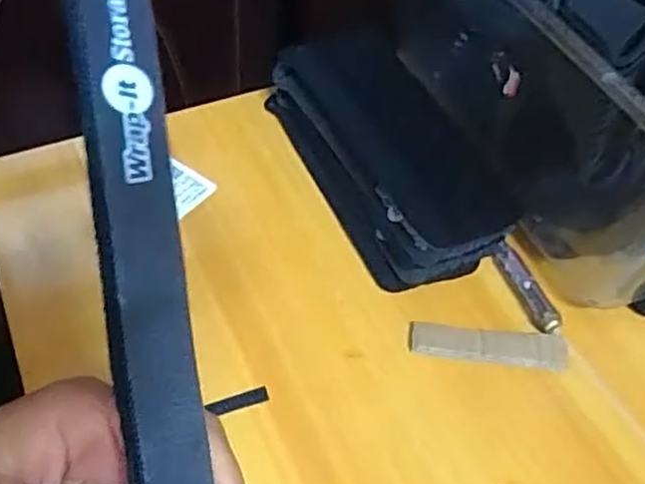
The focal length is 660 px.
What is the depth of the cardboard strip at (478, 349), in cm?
38.2
